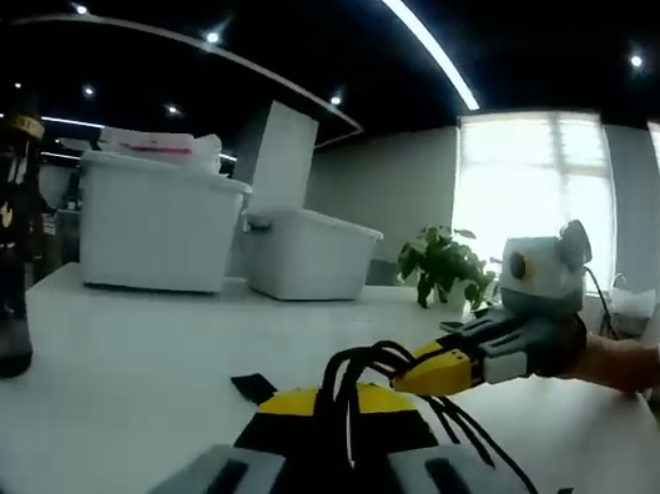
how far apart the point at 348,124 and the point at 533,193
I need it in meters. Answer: 2.66m.
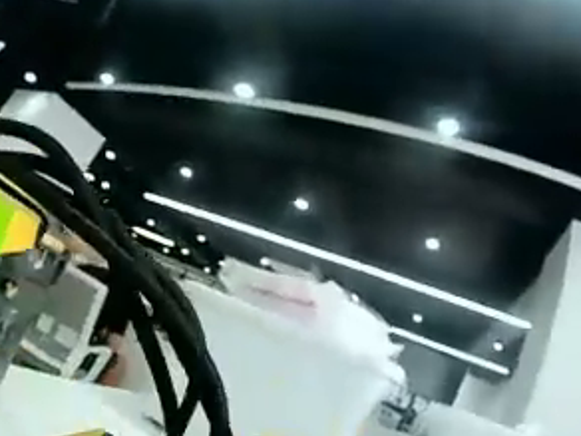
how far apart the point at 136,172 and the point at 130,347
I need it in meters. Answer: 3.82m.
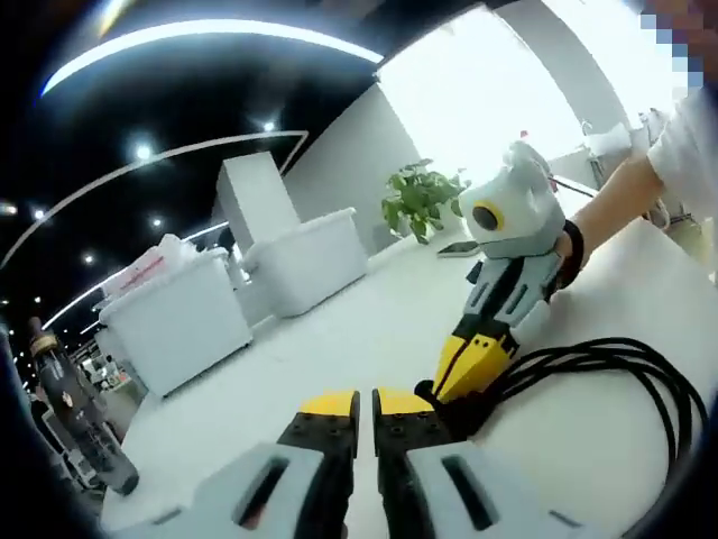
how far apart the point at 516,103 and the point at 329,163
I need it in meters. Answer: 2.75m.
